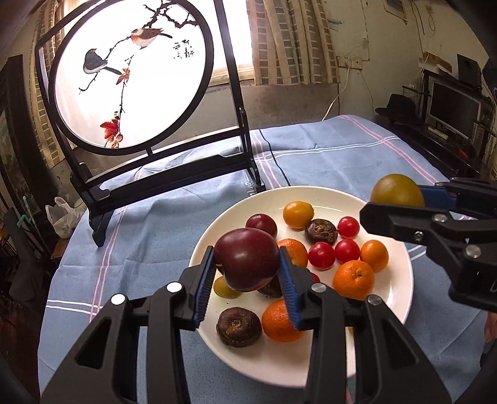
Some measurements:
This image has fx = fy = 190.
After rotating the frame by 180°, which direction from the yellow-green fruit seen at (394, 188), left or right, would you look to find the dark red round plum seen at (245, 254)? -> Right
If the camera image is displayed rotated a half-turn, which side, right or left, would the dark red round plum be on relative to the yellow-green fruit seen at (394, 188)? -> Right
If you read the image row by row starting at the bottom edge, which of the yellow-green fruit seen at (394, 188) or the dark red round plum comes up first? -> The dark red round plum
